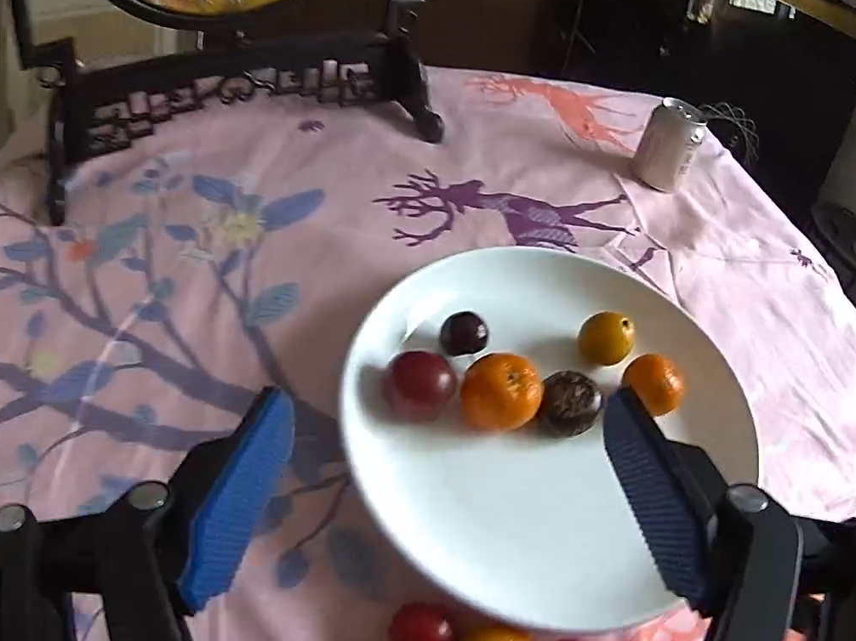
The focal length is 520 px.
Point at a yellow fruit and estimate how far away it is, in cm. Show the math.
Location: (606, 337)
Edge pixels: (606, 311), (606, 366)
Span in the image = 366 - 311 = 55 px
Physical span ≈ 3.5 cm
Distance = focal length · physical span / span in the image = 520 · 3.5 / 55 = 33.1 cm
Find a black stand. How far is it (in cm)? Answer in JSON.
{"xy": [233, 91], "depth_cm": 45.7}
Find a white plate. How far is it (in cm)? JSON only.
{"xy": [514, 533], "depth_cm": 24.2}
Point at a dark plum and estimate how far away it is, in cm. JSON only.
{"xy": [463, 333], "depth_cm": 30.4}
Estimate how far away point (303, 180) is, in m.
0.435
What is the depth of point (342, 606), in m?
0.204
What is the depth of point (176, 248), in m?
0.355
